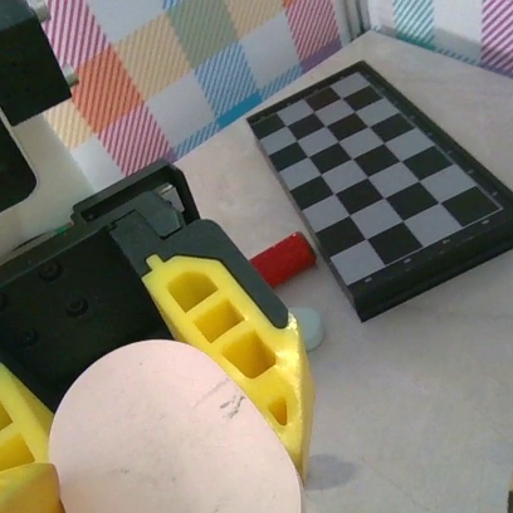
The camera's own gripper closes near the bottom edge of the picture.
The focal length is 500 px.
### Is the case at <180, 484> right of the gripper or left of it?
left

